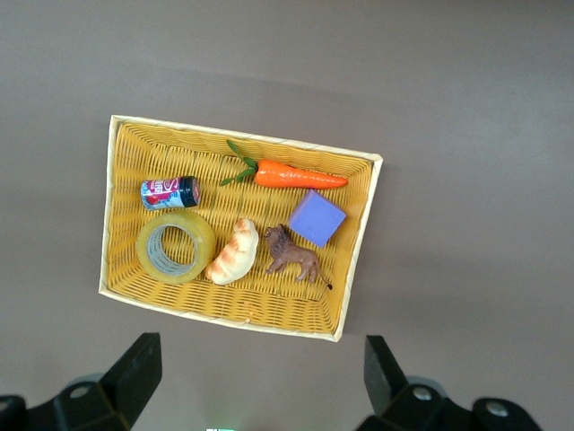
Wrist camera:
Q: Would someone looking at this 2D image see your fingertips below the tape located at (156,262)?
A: Yes.
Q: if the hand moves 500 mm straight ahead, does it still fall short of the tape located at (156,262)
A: No.
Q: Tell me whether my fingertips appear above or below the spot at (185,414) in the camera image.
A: Above.
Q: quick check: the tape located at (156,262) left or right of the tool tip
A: Left.
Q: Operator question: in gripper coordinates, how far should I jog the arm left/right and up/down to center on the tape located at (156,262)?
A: 197 mm left and 58 mm down.
